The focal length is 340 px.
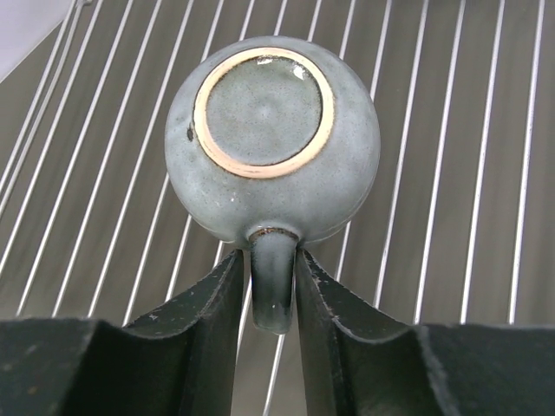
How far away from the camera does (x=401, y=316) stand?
0.220 metres

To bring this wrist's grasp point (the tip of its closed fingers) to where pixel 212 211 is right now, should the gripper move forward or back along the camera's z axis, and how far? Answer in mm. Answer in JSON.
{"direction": "back", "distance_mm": 19}

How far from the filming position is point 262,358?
22.0 cm

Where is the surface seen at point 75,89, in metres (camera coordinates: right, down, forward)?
(-0.167, -0.101, 0.279)

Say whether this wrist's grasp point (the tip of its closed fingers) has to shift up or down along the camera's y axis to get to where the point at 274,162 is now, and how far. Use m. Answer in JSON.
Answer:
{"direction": "up", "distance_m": 0.038}

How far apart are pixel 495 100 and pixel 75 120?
1.064ft

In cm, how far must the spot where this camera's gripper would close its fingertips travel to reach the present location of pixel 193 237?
10.2

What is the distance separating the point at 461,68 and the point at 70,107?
0.311 metres

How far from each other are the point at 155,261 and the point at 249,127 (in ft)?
0.500

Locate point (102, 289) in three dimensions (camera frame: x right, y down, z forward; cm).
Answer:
(-12.6, 5.7, 24.4)

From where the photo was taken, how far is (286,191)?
0.407 ft

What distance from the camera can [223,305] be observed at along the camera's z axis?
0.297 feet

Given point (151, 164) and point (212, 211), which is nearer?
point (212, 211)

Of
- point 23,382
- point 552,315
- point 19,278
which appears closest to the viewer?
point 23,382

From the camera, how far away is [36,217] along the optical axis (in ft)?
0.851

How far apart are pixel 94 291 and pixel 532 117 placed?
339mm

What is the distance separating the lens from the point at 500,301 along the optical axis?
0.217 metres

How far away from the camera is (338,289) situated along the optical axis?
99 mm

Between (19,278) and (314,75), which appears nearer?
(314,75)

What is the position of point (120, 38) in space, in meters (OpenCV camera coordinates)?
(-0.130, -0.143, 0.279)

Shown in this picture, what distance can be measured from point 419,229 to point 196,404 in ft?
0.663

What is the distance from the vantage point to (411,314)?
0.721ft

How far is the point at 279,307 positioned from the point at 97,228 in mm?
183

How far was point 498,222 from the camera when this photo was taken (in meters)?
0.228

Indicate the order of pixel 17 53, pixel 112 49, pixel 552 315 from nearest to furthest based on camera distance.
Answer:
pixel 552 315 → pixel 112 49 → pixel 17 53

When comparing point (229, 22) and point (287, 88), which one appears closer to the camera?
point (287, 88)

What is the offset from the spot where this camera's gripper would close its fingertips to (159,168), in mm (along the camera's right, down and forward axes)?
(-84, -52, 103)
